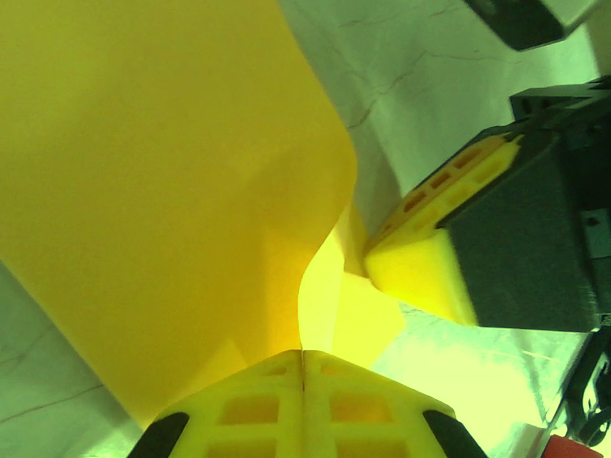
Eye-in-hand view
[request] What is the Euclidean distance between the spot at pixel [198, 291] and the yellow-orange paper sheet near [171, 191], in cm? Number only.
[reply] 2.8
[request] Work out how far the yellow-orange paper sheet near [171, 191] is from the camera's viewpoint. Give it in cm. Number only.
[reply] 9.8
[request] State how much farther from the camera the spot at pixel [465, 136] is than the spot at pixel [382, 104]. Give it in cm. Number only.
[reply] 3.6
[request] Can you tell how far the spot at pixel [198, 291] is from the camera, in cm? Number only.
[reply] 10.4
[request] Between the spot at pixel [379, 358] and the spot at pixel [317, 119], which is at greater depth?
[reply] spot at pixel [379, 358]
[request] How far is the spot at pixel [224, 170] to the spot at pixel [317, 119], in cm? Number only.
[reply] 3.9
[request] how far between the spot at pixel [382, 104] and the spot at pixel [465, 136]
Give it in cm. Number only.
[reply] 6.0
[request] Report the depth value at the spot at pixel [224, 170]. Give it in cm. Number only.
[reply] 10.7
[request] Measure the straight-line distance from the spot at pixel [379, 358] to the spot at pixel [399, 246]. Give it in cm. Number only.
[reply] 5.4
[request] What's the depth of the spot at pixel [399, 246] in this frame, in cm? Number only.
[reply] 12.2
